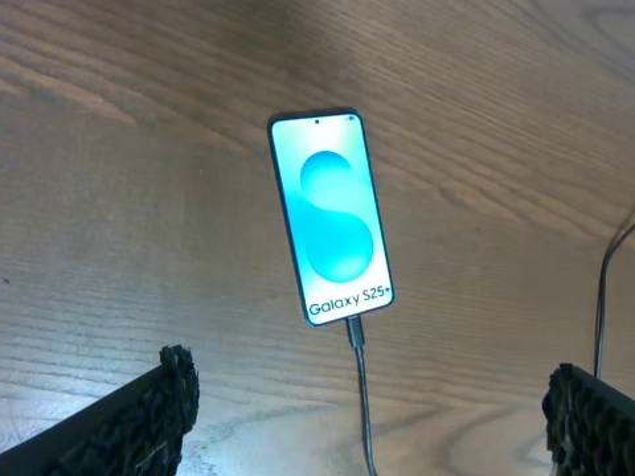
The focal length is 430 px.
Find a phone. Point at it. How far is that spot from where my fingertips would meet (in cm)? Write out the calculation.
Where the fingertips would meet: at (368, 390), depth ≈ 9.5 cm
Phone: at (318, 138), depth ≈ 32.5 cm
Ahead = object depth − fingertip depth = 32.5 − 9.5 = 23.0 cm
Right of the fingertips ≈ -4.0 cm
Down from the fingertips ≈ -11.0 cm
Total distance = √(ahead² + right² + down²) = √(23.0² + (-4.0)² + (-11.0)²) = 25.8 cm
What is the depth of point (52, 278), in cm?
26.1
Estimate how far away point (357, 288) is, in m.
0.34
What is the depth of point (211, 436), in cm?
29.8
